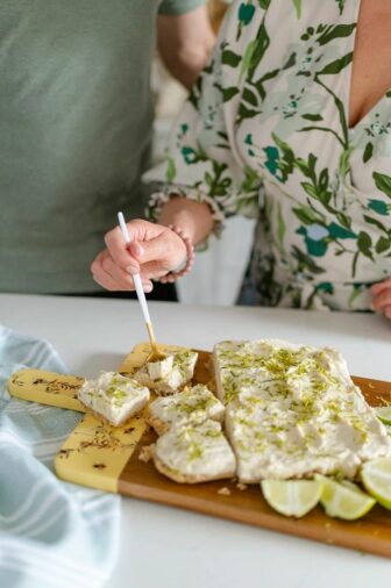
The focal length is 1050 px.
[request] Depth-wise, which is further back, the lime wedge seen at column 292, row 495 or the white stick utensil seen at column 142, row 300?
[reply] white stick utensil
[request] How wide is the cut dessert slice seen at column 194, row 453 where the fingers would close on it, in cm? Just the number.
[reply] 7.3
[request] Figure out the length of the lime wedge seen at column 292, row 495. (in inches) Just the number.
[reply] 2.0
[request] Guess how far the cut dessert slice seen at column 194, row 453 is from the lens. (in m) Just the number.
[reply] 0.951
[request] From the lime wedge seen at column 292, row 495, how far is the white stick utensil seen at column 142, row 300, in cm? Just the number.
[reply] 27.9
